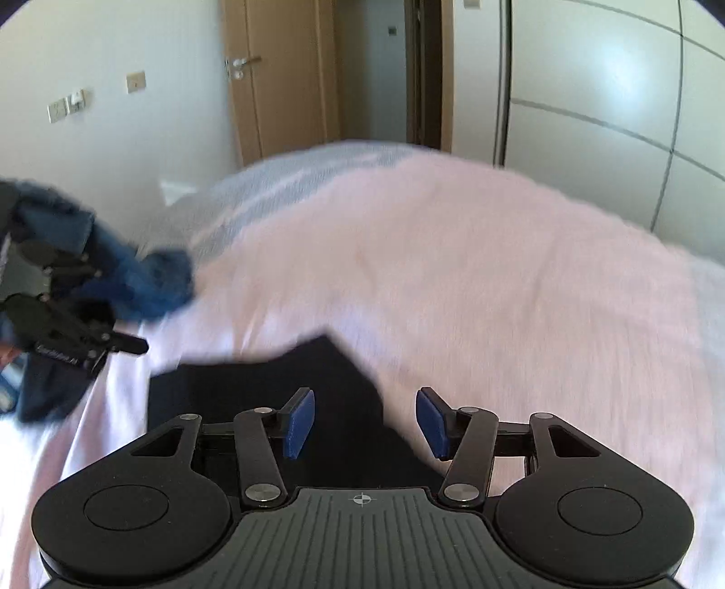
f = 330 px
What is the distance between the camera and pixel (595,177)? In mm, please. About 1209 millimeters.
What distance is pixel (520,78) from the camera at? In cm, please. 117.9 centimeters or so.
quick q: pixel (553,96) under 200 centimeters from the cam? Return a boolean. true
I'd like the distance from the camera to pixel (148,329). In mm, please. Approximately 400 millimeters.
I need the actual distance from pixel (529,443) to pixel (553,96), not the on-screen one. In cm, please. That's roughly 172.7 centimeters.
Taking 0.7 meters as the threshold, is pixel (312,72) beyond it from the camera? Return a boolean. true
